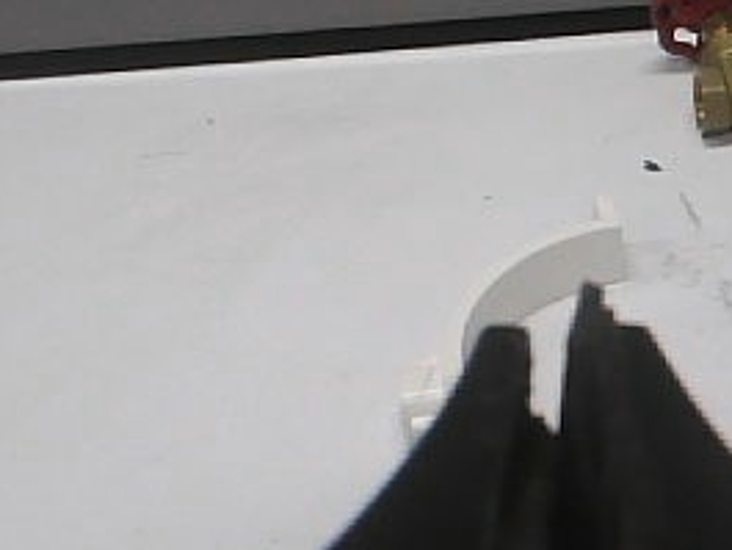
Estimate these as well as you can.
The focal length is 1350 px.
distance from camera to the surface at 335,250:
0.45 m.
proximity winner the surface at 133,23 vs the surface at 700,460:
The surface at 700,460.
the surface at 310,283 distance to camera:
0.43 m.
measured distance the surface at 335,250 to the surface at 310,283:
0.02 m.
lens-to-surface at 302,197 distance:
0.48 m.
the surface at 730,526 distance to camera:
0.09 m.
